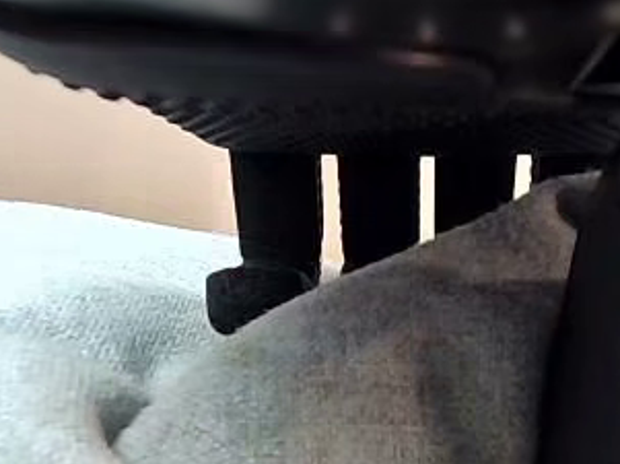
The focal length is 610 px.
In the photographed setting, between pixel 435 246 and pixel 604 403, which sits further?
pixel 435 246

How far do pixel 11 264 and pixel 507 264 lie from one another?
0.08 metres

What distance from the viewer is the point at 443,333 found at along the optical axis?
0.07 m

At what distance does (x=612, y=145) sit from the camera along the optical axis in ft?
0.23

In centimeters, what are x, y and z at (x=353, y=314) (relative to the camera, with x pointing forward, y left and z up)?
(7.2, -0.5, -1.0)

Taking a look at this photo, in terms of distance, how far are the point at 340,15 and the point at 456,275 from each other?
0.111 ft

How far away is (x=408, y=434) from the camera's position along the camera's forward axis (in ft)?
0.22

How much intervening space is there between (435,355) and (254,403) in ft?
0.07

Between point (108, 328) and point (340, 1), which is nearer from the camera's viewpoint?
point (340, 1)

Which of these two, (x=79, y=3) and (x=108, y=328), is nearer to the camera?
(x=79, y=3)

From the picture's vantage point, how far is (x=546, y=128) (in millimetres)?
67

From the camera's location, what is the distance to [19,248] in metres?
0.13

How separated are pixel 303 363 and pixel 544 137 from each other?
39mm

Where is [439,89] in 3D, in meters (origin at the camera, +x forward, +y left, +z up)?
(0.058, -0.012, 0.013)

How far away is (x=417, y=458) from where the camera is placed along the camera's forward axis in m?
0.07

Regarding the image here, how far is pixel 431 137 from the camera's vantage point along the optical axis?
0.07 metres

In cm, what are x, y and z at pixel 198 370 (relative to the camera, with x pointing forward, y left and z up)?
(7.5, 1.3, -1.6)

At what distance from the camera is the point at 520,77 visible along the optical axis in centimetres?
5.5

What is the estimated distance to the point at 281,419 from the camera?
6.9 cm

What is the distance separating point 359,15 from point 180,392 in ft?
0.15
